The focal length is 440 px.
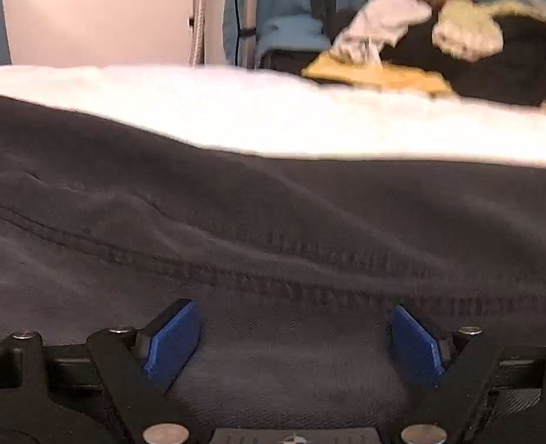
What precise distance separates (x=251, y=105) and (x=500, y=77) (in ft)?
2.340

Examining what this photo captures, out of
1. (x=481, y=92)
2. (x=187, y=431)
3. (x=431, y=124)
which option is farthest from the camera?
(x=481, y=92)

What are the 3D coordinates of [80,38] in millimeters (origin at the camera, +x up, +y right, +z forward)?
(665, -714, 1409)

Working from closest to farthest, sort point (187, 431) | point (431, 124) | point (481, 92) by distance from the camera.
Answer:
point (187, 431) → point (431, 124) → point (481, 92)

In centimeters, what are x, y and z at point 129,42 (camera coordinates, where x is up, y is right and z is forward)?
(63.1, -51.6, 141.5)

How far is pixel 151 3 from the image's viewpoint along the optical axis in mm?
1332

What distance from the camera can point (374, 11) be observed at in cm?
97.6

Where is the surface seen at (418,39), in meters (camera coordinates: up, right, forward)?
(0.423, 0.336, 0.923)

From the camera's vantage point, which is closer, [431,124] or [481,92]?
[431,124]

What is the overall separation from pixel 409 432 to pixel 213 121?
30.4 centimetres

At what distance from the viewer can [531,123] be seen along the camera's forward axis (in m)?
0.388

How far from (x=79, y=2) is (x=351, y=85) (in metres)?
1.086

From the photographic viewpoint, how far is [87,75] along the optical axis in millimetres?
400

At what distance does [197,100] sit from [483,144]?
0.812 feet

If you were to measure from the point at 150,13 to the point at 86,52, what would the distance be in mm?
300

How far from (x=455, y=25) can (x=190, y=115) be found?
0.827 m

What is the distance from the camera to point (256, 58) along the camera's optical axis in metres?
1.077

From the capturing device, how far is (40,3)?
1.330 metres

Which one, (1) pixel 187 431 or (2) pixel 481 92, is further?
(2) pixel 481 92

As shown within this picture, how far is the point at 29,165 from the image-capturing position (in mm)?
211

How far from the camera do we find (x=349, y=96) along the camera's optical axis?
39.7 cm

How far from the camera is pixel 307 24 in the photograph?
3.923 feet
